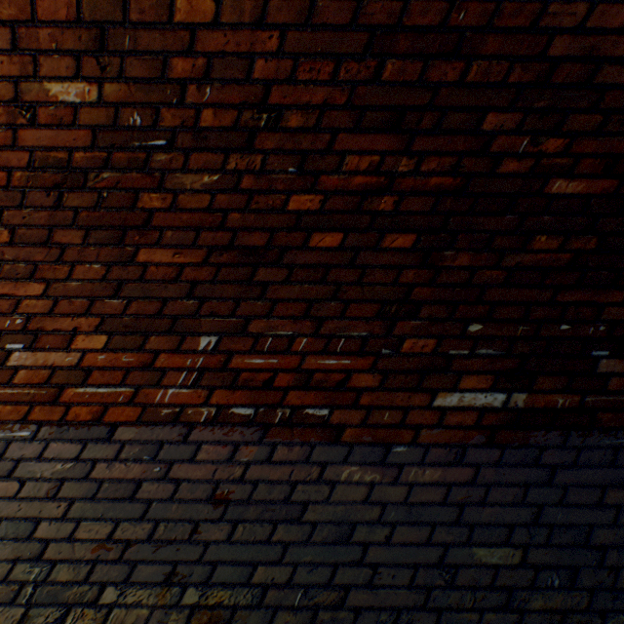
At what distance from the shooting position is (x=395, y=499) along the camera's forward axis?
1.40 meters

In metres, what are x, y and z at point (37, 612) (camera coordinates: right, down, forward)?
(-1.16, 1.27, 1.32)

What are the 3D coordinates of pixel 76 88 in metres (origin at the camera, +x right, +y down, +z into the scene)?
(-0.99, -0.94, 1.31)

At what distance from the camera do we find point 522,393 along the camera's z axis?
57.9 inches

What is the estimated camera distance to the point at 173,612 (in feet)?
4.34

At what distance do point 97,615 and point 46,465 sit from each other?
668 millimetres

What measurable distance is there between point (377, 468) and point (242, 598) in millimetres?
792

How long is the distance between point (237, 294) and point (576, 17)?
1.75 m

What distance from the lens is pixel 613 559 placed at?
1.37 m

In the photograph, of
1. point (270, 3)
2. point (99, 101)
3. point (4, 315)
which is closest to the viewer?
point (270, 3)

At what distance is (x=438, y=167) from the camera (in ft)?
4.64

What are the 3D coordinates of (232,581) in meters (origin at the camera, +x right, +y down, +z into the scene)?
(-0.34, 1.16, 1.35)

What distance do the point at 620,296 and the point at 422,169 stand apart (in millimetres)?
1149

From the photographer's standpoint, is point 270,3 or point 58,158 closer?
point 270,3

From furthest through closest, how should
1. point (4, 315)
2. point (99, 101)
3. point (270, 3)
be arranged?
point (4, 315) → point (99, 101) → point (270, 3)

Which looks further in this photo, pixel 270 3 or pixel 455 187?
pixel 455 187

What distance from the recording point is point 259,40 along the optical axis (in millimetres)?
1229

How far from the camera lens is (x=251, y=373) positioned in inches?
58.2

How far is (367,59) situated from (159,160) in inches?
38.6

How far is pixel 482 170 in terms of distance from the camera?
4.66 ft

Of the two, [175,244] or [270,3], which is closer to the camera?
[270,3]

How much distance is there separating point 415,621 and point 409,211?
5.88ft

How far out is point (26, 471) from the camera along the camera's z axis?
4.65 ft
